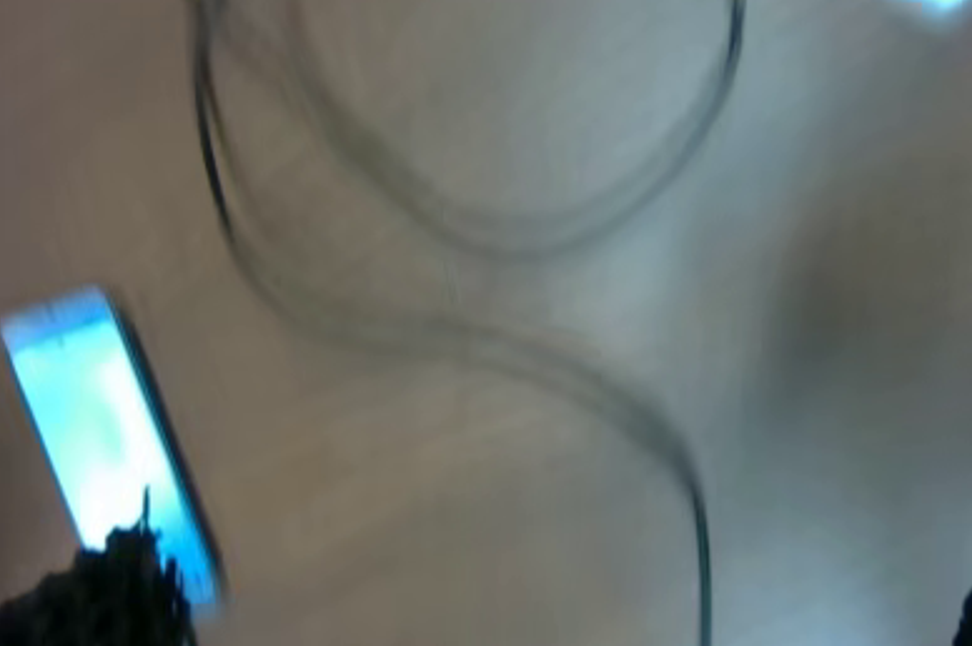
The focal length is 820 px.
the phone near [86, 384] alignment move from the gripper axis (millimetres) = left by 263 / down by 146
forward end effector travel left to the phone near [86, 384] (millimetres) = 284
